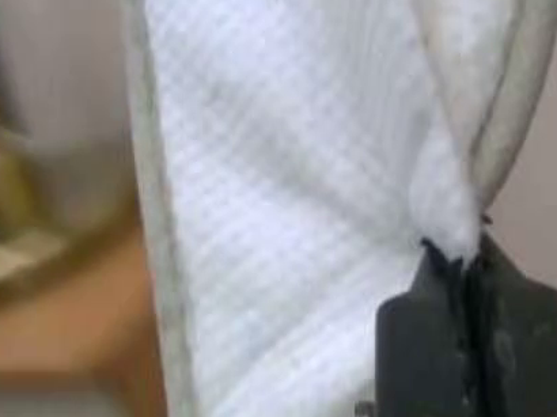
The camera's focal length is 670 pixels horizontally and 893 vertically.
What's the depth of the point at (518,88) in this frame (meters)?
around 0.141 m
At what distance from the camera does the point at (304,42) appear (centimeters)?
around 15.0 cm
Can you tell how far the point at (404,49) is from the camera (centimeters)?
around 13.4 cm
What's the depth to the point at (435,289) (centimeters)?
around 12.1 cm
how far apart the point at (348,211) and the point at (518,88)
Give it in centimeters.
around 4.2 cm
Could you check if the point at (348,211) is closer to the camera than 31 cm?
yes
